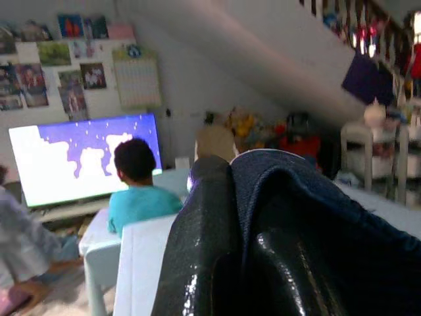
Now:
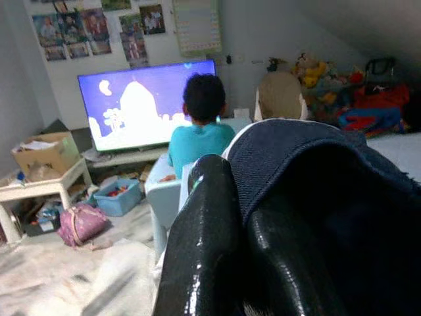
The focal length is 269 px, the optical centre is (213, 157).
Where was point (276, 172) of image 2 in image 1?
on the gripper
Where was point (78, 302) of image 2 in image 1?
out of view
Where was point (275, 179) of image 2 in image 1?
on the gripper
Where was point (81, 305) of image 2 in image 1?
out of view
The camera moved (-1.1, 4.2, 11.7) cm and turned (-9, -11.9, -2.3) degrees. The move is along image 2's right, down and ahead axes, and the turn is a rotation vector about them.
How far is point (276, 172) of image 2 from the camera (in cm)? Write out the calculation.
In image 1: it moves with the camera, so can't triangulate
Depth by eye ≈ 6.7 cm
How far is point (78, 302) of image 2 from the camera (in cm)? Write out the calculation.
In image 1: out of view, so can't triangulate
Depth by eye ≈ 122.0 cm
